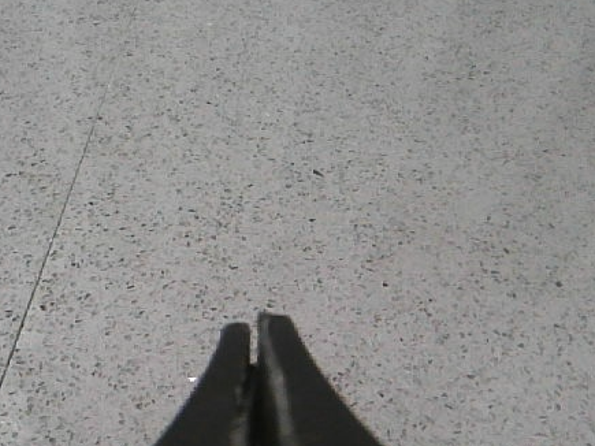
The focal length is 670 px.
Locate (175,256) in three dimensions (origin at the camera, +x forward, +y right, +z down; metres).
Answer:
(0.309, -0.056, 0.016)

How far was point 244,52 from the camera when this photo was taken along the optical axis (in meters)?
0.417

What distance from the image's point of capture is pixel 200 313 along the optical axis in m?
0.291

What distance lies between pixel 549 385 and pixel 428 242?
81mm

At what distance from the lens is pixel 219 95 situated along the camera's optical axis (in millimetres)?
388

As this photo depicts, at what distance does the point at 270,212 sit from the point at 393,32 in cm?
18.9

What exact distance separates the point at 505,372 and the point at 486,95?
0.630ft

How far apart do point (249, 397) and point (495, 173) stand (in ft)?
1.028

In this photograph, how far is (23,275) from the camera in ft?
0.951

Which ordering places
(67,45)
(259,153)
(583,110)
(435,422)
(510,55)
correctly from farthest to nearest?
(510,55) > (583,110) > (67,45) > (259,153) > (435,422)

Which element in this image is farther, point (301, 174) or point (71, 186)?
point (301, 174)

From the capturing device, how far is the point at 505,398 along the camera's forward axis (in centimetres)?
28.8

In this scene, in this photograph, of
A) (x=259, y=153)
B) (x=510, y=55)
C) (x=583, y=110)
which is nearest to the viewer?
(x=259, y=153)

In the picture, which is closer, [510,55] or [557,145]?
[557,145]

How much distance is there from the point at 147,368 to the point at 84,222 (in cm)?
8.3

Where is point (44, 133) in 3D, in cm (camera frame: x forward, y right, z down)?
(34.8, -13.4, -4.7)

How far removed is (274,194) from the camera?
34.2 cm

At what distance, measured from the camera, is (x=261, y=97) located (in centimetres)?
39.1

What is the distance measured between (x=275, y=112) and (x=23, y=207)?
149 mm

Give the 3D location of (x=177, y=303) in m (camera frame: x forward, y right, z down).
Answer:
(0.293, -0.052, 0.035)

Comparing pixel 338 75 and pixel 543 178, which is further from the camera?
pixel 338 75

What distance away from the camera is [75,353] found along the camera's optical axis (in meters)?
0.270

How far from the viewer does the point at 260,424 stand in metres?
0.092
